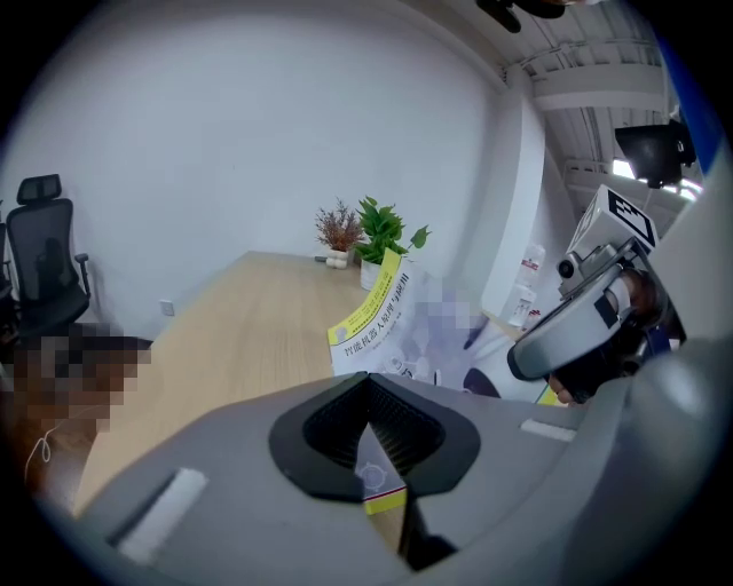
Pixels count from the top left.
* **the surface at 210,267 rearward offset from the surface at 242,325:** 439 millimetres.
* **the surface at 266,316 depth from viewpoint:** 315 millimetres.
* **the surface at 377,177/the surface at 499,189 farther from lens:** The surface at 499,189.
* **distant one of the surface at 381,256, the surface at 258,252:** The surface at 258,252.
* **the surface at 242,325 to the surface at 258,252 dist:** 619 millimetres.
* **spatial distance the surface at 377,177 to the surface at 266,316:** 886 millimetres.
